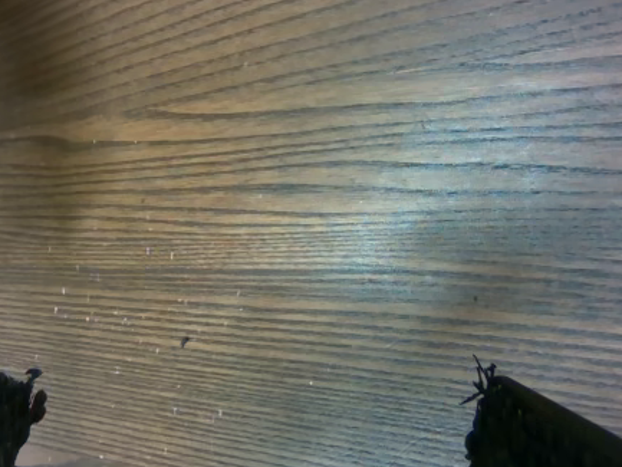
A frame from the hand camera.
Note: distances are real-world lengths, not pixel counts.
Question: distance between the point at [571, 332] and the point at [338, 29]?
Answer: 0.137m

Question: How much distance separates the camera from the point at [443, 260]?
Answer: 0.174m

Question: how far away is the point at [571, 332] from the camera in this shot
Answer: 0.164m

